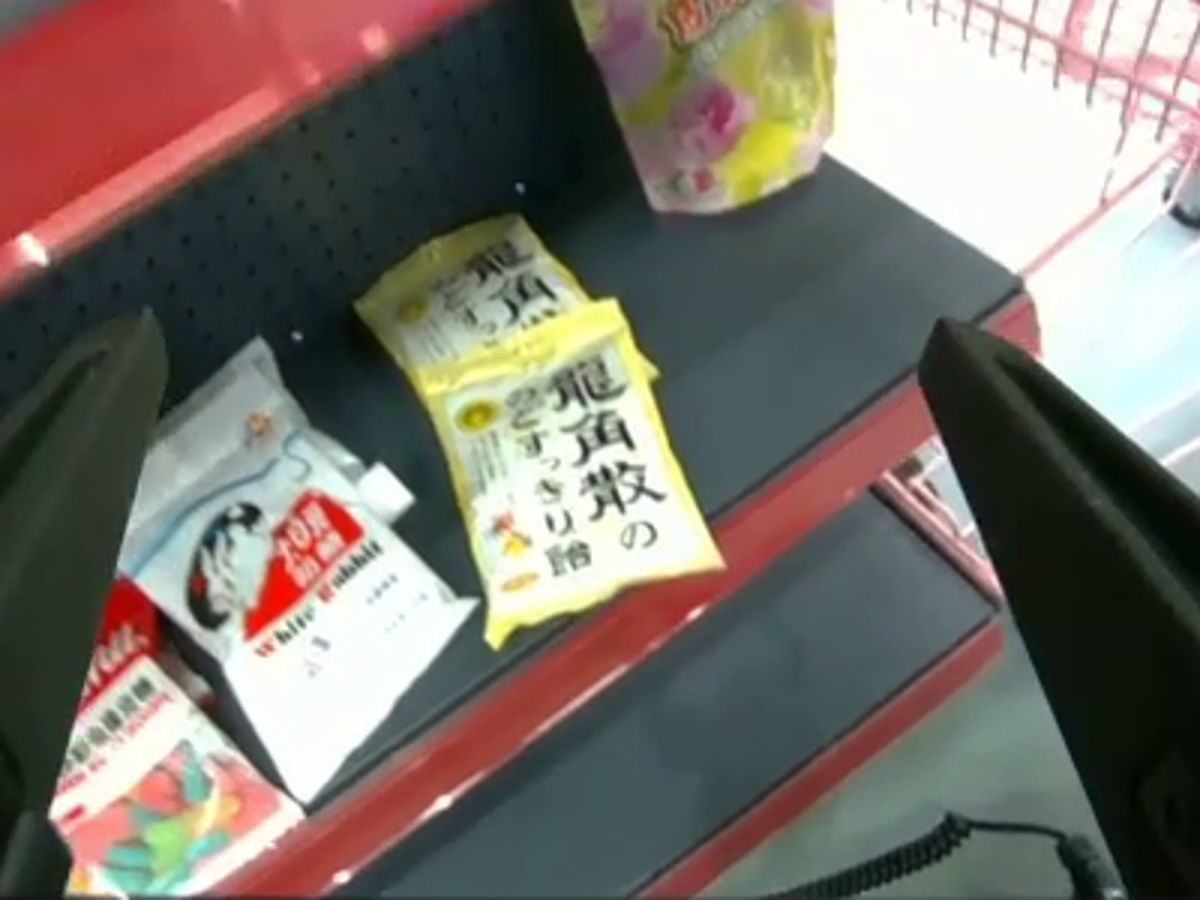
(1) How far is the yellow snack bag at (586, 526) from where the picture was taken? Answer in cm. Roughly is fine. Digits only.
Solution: 54
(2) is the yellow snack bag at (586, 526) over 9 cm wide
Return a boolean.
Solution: True
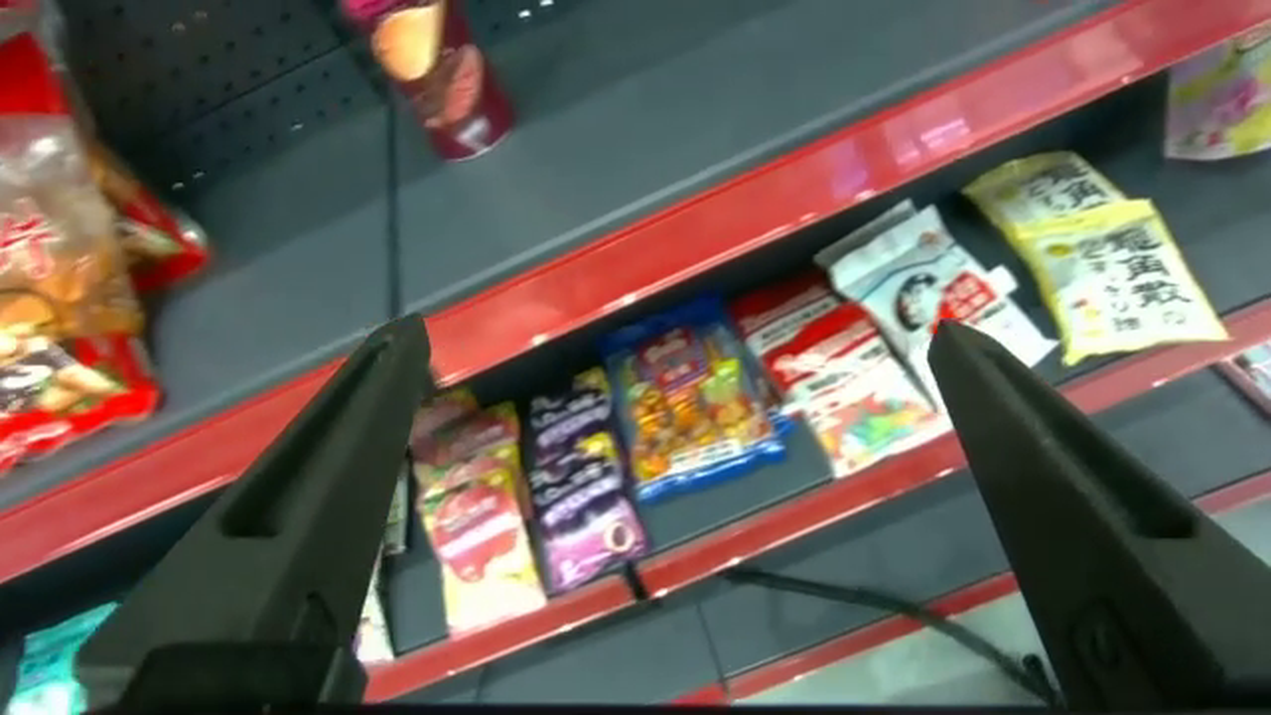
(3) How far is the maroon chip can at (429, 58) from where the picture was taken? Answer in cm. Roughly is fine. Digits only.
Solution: 40
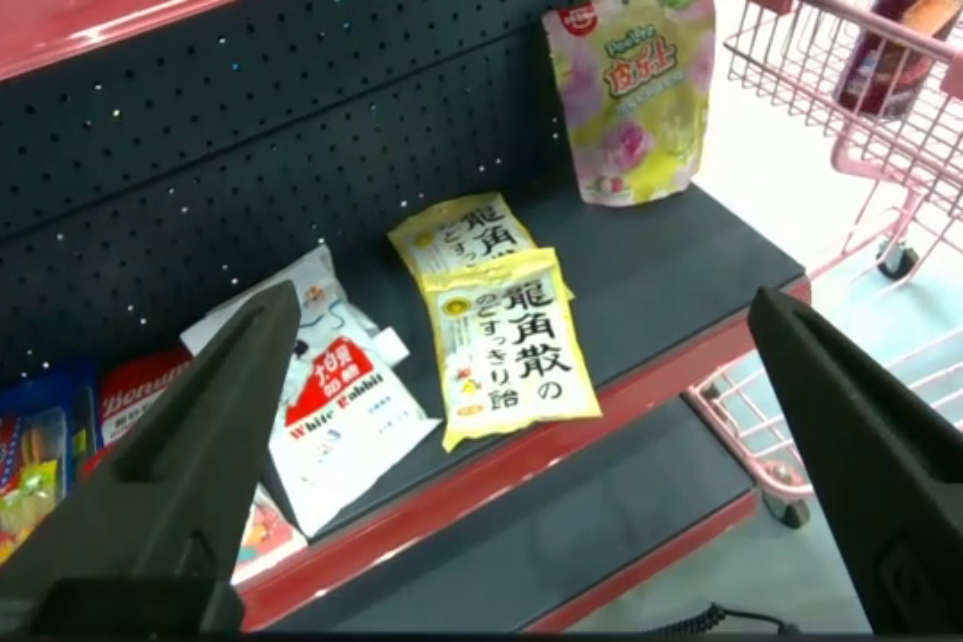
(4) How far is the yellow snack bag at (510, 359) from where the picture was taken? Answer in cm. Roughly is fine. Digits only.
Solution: 51
